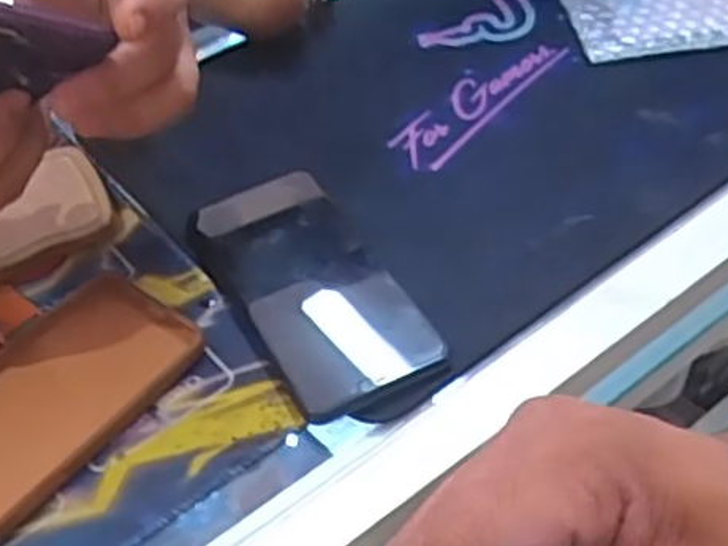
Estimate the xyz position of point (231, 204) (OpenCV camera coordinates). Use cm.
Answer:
(-7.1, -3.6, 48.1)

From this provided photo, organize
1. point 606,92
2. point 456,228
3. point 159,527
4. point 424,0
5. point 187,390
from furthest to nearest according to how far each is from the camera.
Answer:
point 424,0
point 606,92
point 456,228
point 187,390
point 159,527

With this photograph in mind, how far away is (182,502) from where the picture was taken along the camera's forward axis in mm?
366

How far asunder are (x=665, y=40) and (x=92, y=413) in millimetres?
402

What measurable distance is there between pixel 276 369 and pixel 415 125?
7.51 inches

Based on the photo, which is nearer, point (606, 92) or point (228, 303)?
point (228, 303)

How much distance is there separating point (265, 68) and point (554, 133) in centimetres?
18.3

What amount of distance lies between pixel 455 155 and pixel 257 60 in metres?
0.15

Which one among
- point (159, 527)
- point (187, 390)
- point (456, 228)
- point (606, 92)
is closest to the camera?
point (159, 527)

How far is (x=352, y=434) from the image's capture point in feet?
1.27

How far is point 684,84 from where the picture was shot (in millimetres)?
543

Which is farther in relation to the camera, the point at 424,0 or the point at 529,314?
the point at 424,0

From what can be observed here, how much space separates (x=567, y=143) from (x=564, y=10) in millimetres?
130

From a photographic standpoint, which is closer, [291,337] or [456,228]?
[291,337]

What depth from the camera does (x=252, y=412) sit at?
0.40 metres

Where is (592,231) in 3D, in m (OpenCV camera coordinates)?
(0.116, -0.021, 0.467)

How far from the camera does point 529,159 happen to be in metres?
0.51

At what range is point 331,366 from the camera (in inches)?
15.69

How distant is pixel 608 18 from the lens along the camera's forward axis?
57.6 centimetres

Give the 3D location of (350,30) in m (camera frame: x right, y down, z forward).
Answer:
(-0.009, -0.158, 0.593)

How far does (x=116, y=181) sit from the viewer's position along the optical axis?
49.7 centimetres

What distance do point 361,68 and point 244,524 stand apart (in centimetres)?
31.7

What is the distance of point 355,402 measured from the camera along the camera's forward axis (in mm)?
389
